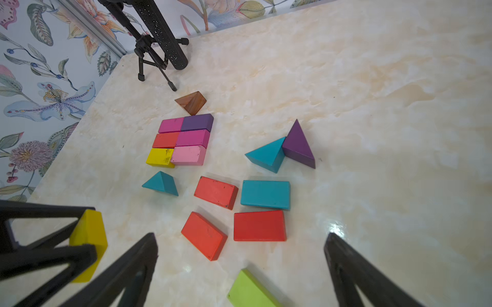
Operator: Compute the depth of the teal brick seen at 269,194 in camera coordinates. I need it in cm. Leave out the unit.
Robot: 21.0
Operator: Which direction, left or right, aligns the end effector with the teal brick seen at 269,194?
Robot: right
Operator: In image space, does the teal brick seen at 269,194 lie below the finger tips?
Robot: no
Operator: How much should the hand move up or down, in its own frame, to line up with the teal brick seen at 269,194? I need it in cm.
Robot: down by 5.4
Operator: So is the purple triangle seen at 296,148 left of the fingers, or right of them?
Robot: right
